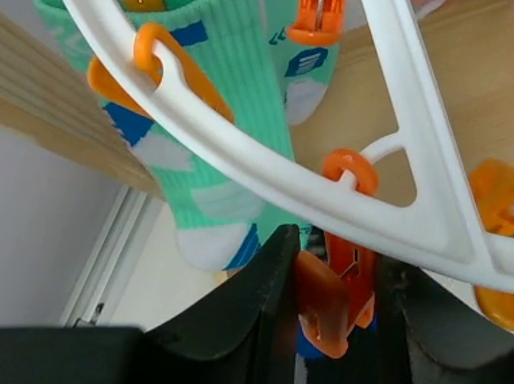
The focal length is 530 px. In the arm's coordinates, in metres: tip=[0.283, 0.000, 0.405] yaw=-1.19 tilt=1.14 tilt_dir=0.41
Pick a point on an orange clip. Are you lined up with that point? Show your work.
Orange clip: at (327, 305)
Spot straight below the gripper: (333, 238)
Error right in the image ≈ 0.000 m
Error up in the image ≈ -0.018 m
Image right, in the arm's axes = (cos(yaw), sin(yaw)) = (cos(-1.19), sin(-1.19)) = (0.372, -0.928)
Image up, in the arm's axes = (-sin(yaw), cos(yaw)) = (0.928, 0.372)
Move = error right · image right + error up · image up = 0.000 · (0.372, -0.928) + (-0.018) · (0.928, 0.372) = (-0.017, -0.007) m
New position = tip + move = (0.283, 0.000) + (-0.017, -0.007) = (0.266, -0.007) m
Length of the move = √((-0.017)² + (-0.007)²) = 0.018 m
Lined up (within 0.02 m)? 0.018 < 0.02, so yes
